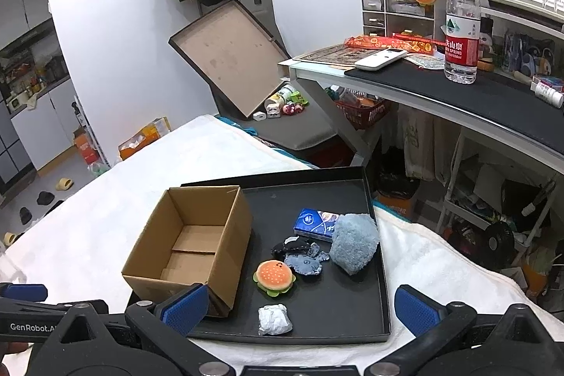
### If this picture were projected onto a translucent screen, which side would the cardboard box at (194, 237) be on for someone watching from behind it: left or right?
right

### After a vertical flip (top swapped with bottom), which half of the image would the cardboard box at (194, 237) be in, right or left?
left

